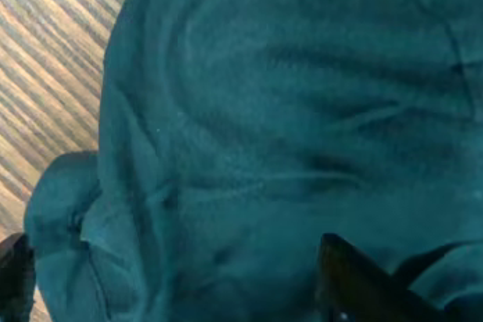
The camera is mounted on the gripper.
Aligning the claw with the dark fabric near (364, 70) in the gripper's frame takes 6.5 cm to the right and 1.3 cm up.
The dark fabric near (364, 70) lies ahead of the gripper tips, along the gripper axis, by 7.2 cm.
